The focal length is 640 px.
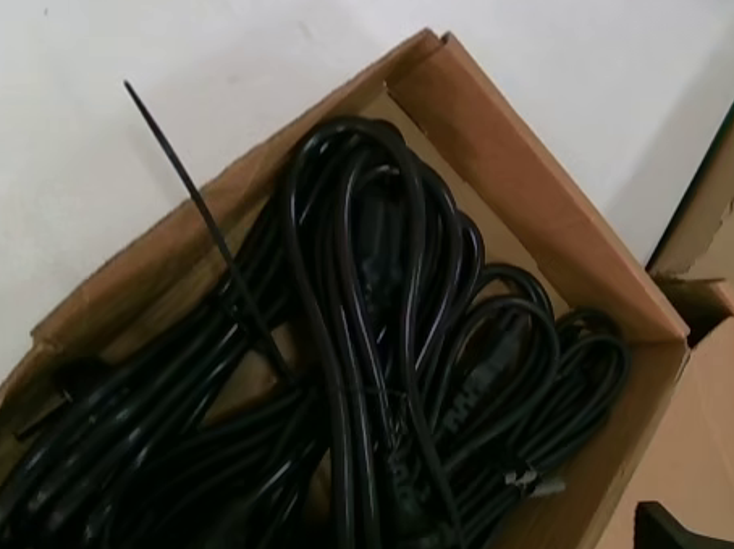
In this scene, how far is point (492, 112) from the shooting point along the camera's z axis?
25.9 cm

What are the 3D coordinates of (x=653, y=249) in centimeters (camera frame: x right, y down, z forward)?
(16.8, -1.5, 36.1)

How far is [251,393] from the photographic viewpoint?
0.812ft

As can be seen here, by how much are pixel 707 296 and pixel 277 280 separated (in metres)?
0.226

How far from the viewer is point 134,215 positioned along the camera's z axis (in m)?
0.242

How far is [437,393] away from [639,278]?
0.104 metres

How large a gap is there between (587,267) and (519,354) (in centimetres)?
5.3

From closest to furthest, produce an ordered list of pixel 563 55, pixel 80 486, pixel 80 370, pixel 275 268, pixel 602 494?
1. pixel 80 486
2. pixel 80 370
3. pixel 275 268
4. pixel 602 494
5. pixel 563 55

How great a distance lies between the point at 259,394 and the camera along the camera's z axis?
24.8 centimetres

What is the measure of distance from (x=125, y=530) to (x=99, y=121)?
145 mm

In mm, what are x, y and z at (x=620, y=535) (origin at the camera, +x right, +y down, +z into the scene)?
(106, 110, 261)

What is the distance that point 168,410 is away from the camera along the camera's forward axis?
21.2cm

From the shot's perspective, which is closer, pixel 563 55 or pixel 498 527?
pixel 498 527

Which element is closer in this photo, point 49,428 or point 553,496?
point 49,428

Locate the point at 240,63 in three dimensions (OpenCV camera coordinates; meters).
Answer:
(-0.053, -0.088, 0.266)

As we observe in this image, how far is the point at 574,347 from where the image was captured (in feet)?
0.966

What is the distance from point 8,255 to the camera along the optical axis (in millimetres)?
223

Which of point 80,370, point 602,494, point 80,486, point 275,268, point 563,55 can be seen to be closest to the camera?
point 80,486

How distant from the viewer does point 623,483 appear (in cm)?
26.1

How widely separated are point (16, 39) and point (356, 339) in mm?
163

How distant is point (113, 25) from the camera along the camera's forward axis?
24.6 cm

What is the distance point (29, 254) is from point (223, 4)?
127 mm
